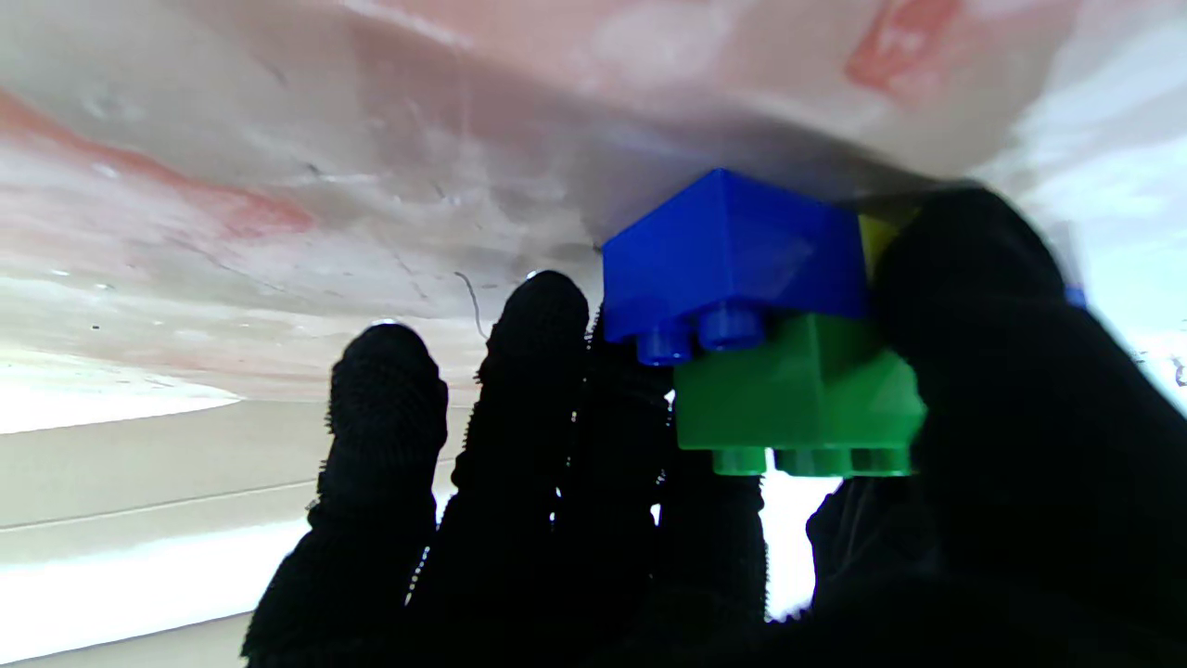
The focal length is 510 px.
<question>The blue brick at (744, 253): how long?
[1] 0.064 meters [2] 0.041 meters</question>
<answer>2</answer>
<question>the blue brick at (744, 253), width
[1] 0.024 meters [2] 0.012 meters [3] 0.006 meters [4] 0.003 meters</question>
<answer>1</answer>
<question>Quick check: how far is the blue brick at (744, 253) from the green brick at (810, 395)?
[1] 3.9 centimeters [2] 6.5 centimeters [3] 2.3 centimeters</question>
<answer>3</answer>
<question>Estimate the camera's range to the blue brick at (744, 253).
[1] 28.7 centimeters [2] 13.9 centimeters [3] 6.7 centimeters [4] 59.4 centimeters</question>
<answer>3</answer>
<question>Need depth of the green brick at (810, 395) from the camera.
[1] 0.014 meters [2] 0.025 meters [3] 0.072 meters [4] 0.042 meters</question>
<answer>3</answer>
